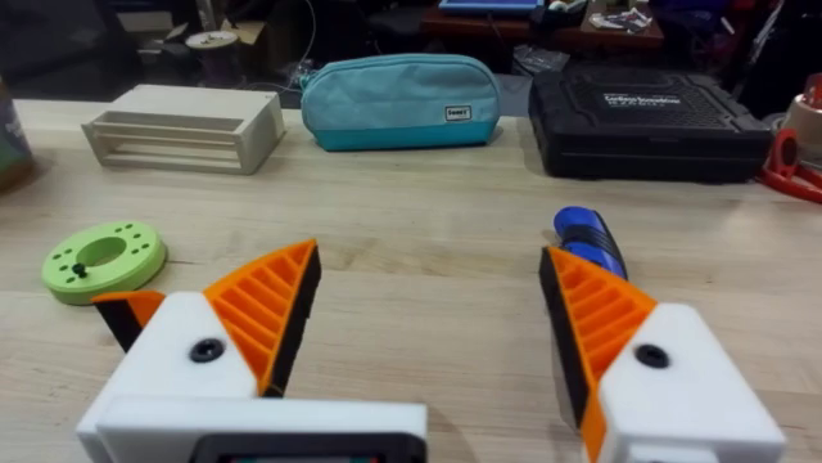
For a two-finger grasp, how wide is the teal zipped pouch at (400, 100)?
~10.8 centimeters
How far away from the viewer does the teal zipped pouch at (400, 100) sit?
~55.1 centimeters
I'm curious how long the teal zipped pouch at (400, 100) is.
~23.9 centimeters
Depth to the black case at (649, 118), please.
~50.8 centimeters
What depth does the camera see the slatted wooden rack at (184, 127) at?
~52.8 centimeters
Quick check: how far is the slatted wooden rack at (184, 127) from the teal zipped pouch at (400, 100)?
~24.6 centimeters
